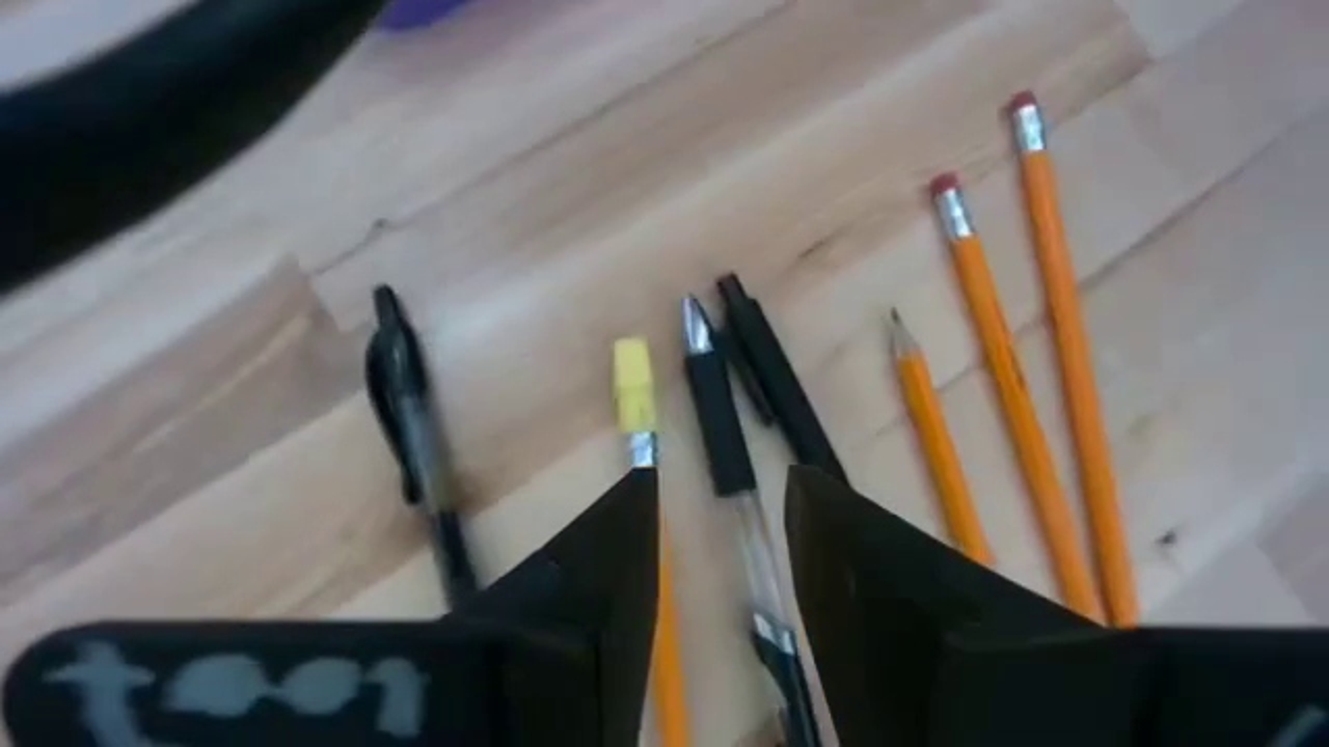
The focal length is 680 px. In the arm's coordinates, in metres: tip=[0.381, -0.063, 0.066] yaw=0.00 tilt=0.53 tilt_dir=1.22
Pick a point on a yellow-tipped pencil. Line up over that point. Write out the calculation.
Yellow-tipped pencil: pixel (636, 391)
Where the gripper would land: (657, 490)
Offset right in the picture ≈ -0.007 m
Offset up in the picture ≈ 0.025 m
Picture right, in the arm's axes = (cos(yaw), sin(yaw)) = (cos(0.00), sin(0.00)) = (1.000, 0.000)
Picture up, in the arm's axes = (-sin(yaw), cos(yaw)) = (0.000, 1.000)
Move = offset right × picture right + offset up × picture up = -0.007 × (1.000, 0.000) + 0.025 × (0.000, 1.000) = (-0.007, 0.025) m
New position = tip + move = (0.381, -0.063) + (-0.007, 0.025) = (0.374, -0.038) m
Length of the move = √((-0.007)² + 0.025²) = 0.026 m
Lined up to begin with (within 0.02 m)? 0.026 ≥ 0.02, so no
